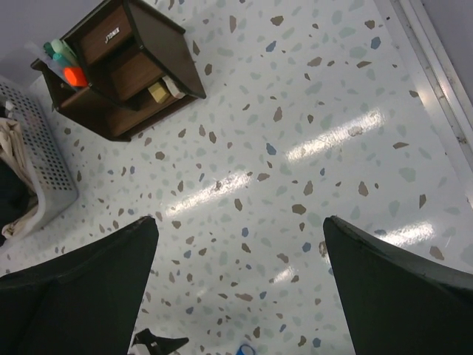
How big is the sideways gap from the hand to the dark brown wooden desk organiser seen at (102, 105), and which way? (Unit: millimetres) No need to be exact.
left: 229 millimeters

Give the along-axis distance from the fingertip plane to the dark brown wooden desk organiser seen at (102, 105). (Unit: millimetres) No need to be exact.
318 millimeters

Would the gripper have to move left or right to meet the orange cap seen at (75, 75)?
left

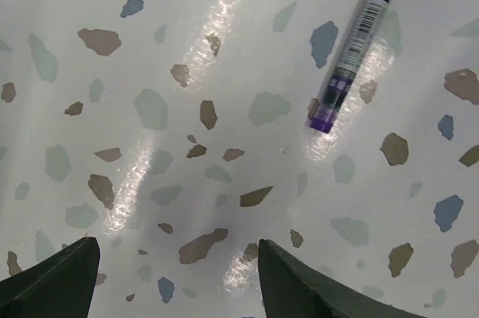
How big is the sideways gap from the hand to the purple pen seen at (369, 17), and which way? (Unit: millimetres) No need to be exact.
right: 83 millimeters

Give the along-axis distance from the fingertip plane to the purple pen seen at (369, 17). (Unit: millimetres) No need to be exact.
73 millimeters

